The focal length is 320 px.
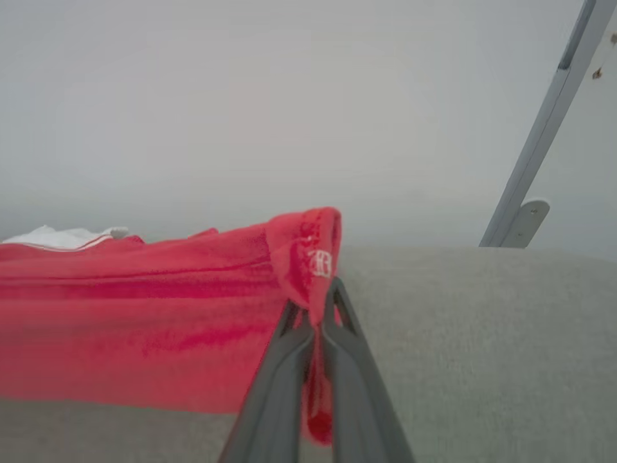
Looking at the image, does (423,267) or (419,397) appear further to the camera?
(423,267)

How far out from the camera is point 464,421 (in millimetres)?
205

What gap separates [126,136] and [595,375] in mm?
508

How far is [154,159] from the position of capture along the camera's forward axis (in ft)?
1.322

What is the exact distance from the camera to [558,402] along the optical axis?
20.9 cm

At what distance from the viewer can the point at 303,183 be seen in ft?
1.401

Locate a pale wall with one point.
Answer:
[221, 96]

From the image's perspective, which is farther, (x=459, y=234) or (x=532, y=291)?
(x=459, y=234)

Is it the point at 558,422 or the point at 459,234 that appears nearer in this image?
the point at 558,422

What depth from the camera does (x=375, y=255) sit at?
1.029ft

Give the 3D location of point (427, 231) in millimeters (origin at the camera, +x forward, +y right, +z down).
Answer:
(486, 182, -1)

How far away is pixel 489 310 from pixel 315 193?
254mm

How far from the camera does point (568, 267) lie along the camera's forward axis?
0.959ft

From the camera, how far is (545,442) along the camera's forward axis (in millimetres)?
194

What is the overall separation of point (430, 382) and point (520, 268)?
149 millimetres

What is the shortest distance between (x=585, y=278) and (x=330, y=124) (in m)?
0.296

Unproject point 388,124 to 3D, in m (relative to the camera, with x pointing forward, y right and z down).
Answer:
(0.370, 0.093, -0.125)

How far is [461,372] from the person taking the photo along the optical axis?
228 millimetres
